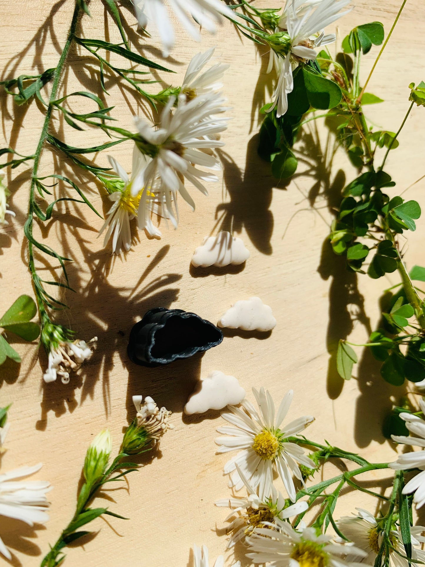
Q1. Looking at this photo, what's the depth of the daisy with yellow center seen at [263, 444]?
[A] 33 centimetres
[B] 16 centimetres
A1. [B]

Q2. Before I do anything, I need to know how wide the daisy with yellow center seen at [263, 444] is.
[A] 3 centimetres
[B] 1 centimetre
[C] 5 centimetres
[D] 8 centimetres
A2. [A]

Q3. What's the depth of the small white cloud cutout seen at [215, 393] in this frame?
[A] 8 centimetres
[B] 2 centimetres
[C] 4 centimetres
[D] 16 centimetres
A3. [D]

